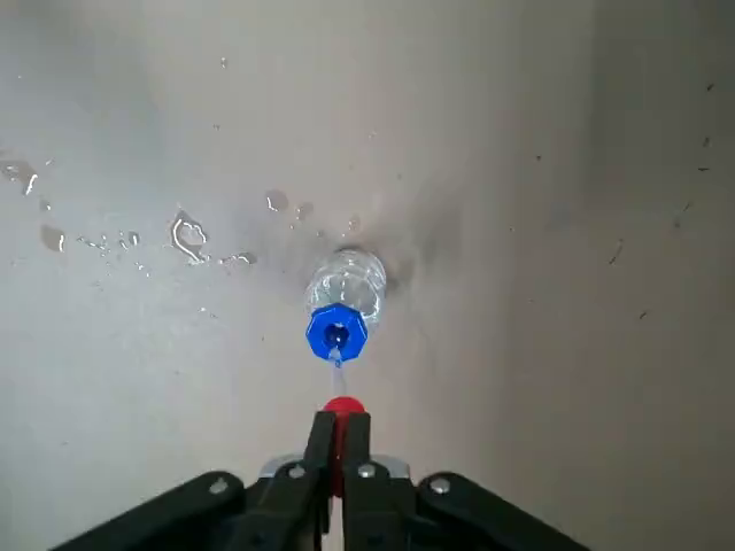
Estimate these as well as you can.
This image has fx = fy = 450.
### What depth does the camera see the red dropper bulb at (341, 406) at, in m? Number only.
0.156

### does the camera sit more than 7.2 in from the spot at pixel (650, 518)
yes

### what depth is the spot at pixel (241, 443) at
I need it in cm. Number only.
41.8

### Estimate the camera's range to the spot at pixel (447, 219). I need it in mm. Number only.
343

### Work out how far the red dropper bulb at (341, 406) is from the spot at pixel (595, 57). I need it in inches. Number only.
11.7

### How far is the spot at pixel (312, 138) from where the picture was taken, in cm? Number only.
33.1

